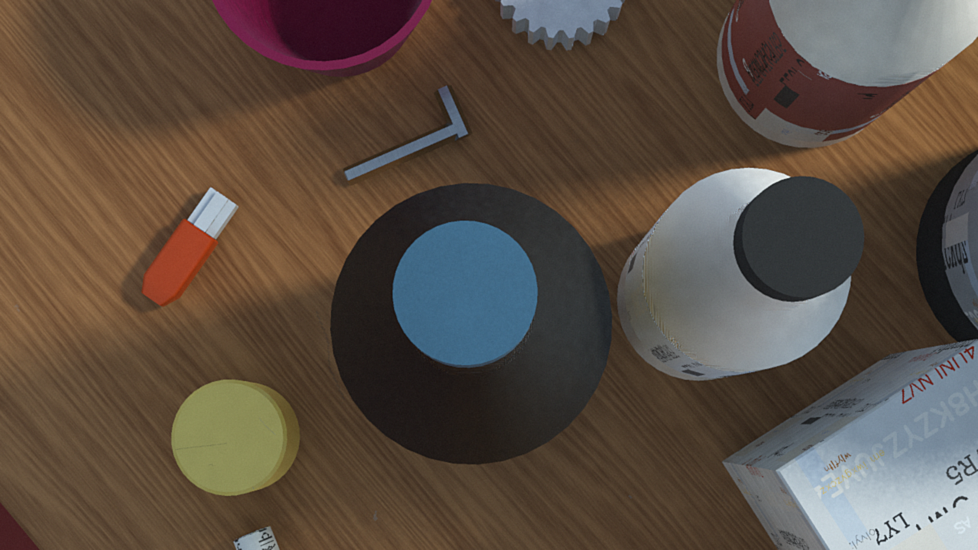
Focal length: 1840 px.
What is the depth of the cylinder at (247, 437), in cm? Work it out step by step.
Physical size ≈ 4.7 cm
Edge pixels: (171, 437), (299, 437)
Size in the image = 299 - 171 = 128 px
Distance = focal length · physical size / size in the image = 1840 · 4.7 / 128 = 67.6 cm
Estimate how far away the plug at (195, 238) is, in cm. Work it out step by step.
Physical size ≈ 4.6 cm
Edge pixels: (152, 300), (224, 197)
Size in the image = √((224 - 152)² + (300 - 197)²) = 126 px
Distance = focal length · physical size / size in the image = 1840 · 4.6 / 126 = 67.2 cm
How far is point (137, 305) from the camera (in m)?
0.68
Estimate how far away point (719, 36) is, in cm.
69.0
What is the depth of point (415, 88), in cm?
68.8
